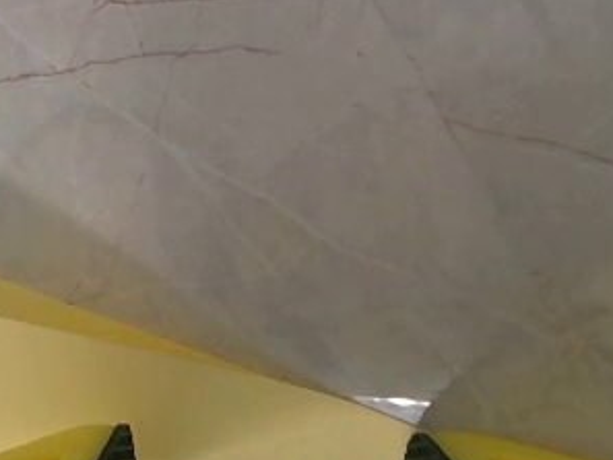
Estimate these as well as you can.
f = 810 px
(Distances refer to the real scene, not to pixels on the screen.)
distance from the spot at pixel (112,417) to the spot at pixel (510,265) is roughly 6.0 cm
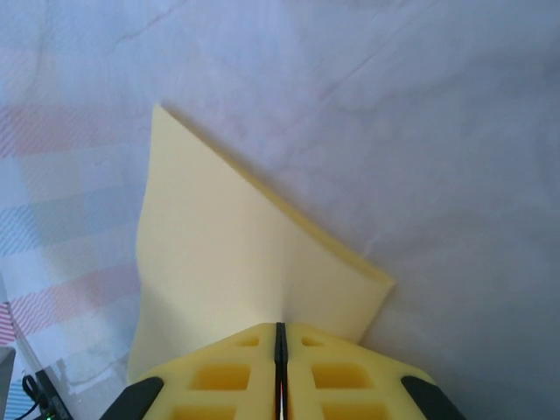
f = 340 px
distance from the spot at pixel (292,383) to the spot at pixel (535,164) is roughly 5.3 cm
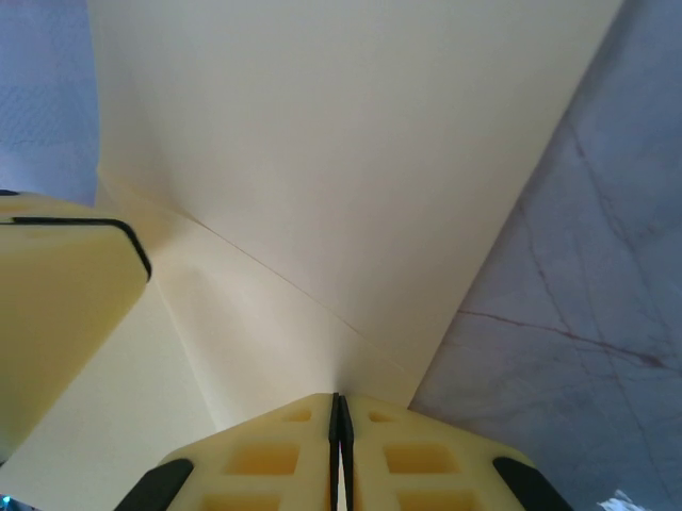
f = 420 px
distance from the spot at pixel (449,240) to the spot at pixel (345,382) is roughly 4.3 cm
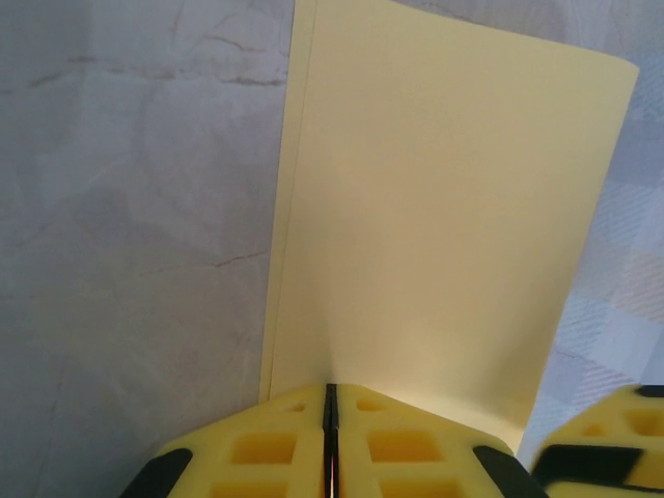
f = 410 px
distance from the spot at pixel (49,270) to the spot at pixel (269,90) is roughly 3.8 cm
